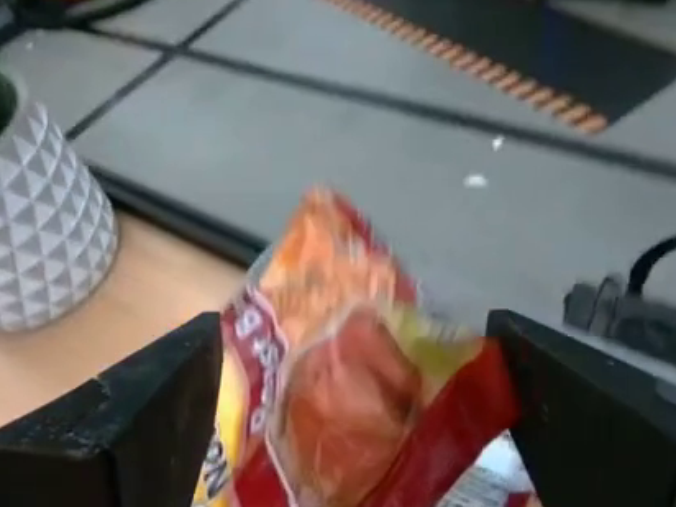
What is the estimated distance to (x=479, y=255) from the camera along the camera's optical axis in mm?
1315

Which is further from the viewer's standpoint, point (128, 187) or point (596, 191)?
point (596, 191)

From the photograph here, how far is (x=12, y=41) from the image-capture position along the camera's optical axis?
2467 mm

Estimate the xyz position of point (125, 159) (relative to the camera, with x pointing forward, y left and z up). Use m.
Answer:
(1.754, 0.724, 0.318)

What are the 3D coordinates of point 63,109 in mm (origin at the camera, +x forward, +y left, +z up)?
(2013, 1090, 571)

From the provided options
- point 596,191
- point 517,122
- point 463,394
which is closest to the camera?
point 463,394

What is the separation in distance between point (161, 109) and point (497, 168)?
120.7 cm

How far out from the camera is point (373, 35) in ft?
6.564

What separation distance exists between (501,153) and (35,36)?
2.295m

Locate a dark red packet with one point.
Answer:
[340,386]

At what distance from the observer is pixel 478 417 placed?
3.72 inches

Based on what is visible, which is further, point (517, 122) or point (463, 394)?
point (517, 122)

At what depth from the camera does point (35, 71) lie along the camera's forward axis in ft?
7.383

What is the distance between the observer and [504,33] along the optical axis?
1901 mm

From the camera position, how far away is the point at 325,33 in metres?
2.057

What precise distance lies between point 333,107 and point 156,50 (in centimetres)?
95.6

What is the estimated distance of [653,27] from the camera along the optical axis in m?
1.801

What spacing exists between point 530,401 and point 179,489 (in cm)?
5.9
